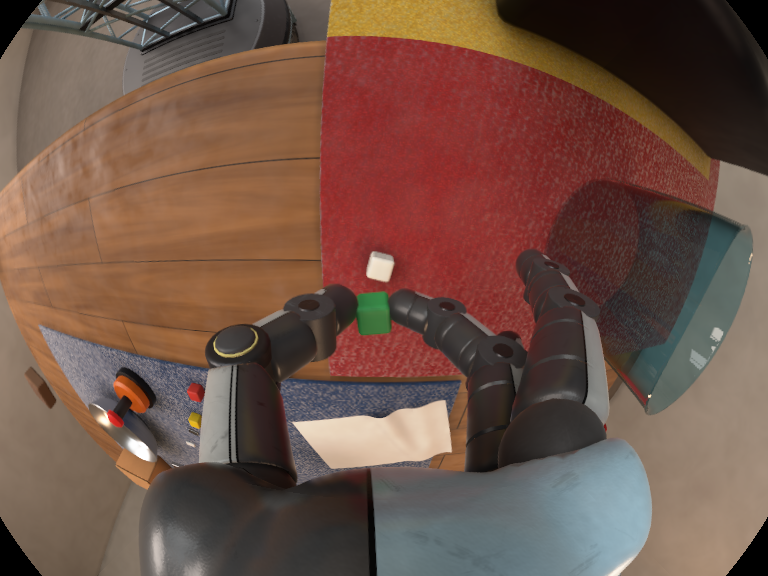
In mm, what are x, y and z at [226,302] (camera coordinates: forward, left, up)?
(252, 167, -15)

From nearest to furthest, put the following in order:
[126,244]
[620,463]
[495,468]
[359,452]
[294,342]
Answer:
[620,463]
[495,468]
[294,342]
[126,244]
[359,452]

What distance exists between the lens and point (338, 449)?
0.373 m

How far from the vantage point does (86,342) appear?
269 mm

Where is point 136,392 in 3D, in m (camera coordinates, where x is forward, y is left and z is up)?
(0.282, 0.401, -0.169)

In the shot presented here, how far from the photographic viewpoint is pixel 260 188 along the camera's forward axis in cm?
20.3

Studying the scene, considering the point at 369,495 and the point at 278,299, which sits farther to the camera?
the point at 278,299

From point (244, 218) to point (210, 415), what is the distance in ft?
0.639

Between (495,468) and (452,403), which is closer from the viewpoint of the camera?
(495,468)

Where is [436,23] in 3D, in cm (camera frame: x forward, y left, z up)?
(13.9, -4.2, 21.3)

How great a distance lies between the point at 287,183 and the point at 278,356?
0.518 ft

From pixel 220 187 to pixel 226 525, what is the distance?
0.248 metres

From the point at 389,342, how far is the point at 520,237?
168 mm

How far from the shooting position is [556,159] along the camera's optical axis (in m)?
0.194

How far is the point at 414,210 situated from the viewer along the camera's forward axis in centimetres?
21.5

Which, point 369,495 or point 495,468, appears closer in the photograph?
point 369,495

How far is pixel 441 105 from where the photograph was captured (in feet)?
0.575

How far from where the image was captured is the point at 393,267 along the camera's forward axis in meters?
0.238

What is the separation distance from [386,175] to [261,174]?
0.347ft

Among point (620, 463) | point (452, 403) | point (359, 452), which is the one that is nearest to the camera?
point (620, 463)

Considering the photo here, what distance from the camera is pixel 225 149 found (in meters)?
0.184

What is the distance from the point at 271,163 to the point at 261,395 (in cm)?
18.9

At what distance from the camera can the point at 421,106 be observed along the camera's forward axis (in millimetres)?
176
